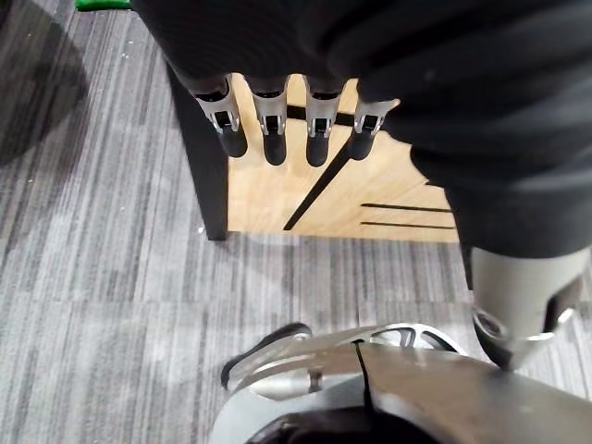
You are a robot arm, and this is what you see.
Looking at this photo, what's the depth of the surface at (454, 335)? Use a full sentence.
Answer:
The surface at (454, 335) appears at a camera distance of 693 mm.
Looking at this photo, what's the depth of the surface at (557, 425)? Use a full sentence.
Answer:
The surface at (557, 425) appears at a camera distance of 90 mm.
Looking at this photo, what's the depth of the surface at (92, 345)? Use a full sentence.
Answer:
The surface at (92, 345) appears at a camera distance of 518 mm.
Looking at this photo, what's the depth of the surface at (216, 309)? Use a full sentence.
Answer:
The surface at (216, 309) appears at a camera distance of 581 mm.
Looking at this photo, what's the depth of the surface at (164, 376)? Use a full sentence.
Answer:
The surface at (164, 376) appears at a camera distance of 530 mm.
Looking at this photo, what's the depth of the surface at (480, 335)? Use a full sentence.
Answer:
The surface at (480, 335) appears at a camera distance of 120 mm.
